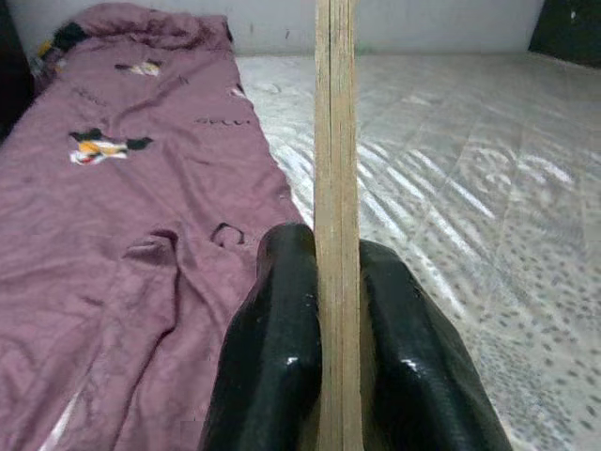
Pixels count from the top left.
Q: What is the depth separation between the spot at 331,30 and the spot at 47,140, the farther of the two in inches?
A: 21.5
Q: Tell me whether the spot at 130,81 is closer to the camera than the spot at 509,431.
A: Nope.
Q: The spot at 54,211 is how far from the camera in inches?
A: 18.2
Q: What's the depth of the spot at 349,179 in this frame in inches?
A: 3.1
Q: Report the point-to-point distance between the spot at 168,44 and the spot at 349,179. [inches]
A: 48.8
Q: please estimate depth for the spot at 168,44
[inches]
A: 44.3
